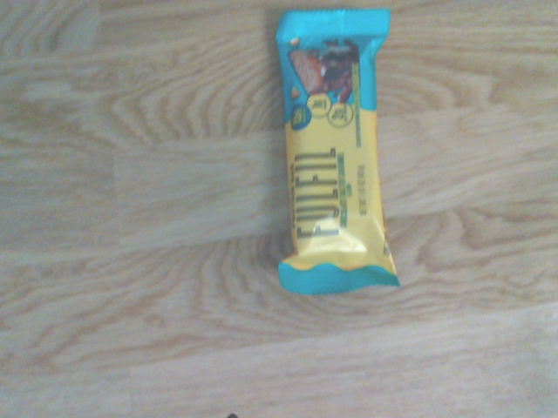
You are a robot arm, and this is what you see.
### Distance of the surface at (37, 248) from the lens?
0.252 meters

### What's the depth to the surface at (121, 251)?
0.255 meters

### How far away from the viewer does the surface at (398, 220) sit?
0.267 meters

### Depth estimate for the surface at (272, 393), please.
0.251 meters

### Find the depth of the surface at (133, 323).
0.251 meters

